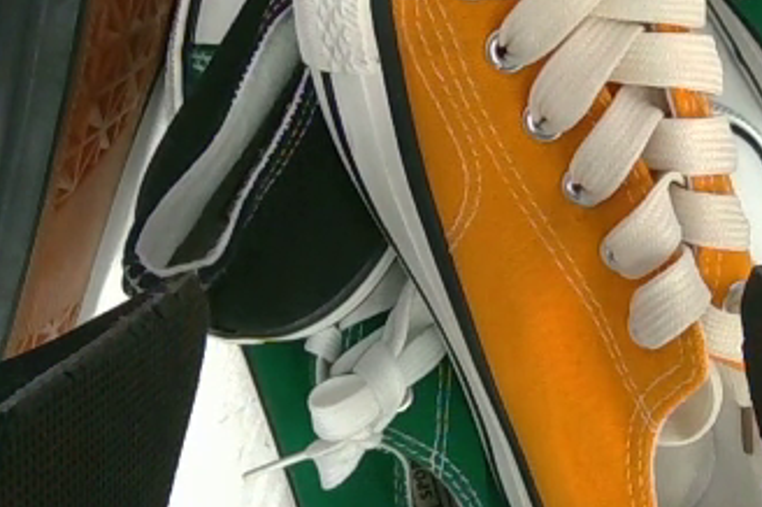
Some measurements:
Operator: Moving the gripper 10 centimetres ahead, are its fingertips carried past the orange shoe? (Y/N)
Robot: Y.
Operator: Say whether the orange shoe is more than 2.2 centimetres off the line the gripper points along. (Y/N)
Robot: N.
